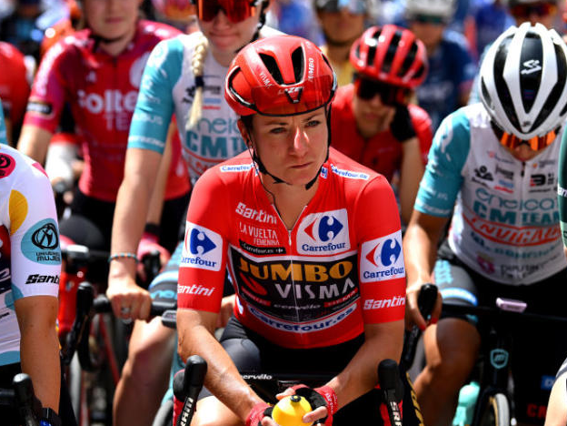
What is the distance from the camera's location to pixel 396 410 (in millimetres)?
7183

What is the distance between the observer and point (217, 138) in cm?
1084

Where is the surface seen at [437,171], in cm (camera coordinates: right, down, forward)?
(74, -20, 1037)

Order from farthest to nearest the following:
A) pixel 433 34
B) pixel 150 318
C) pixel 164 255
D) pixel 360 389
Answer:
pixel 433 34, pixel 164 255, pixel 150 318, pixel 360 389

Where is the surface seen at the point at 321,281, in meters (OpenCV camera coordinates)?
(0.14, 0.26, 8.24)

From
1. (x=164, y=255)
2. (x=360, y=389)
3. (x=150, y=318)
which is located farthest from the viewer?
(x=164, y=255)

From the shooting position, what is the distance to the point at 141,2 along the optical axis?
1332cm

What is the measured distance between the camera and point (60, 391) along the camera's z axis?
26.5ft

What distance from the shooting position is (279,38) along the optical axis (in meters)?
8.08

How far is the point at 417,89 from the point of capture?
18332 mm

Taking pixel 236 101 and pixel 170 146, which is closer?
pixel 236 101

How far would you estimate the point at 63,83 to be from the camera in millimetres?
12759

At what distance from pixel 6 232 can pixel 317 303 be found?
1239 mm

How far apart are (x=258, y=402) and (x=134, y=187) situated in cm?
312

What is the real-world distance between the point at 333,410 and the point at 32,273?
1231 mm

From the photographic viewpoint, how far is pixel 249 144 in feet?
26.5

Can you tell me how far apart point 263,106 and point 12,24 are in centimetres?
1391

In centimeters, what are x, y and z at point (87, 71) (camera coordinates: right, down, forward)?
(-115, -83, 1273)

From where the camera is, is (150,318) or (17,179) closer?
(17,179)

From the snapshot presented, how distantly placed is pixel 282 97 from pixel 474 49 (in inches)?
780

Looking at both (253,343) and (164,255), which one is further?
(164,255)

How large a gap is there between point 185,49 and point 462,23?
14.7 m

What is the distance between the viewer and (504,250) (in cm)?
1062
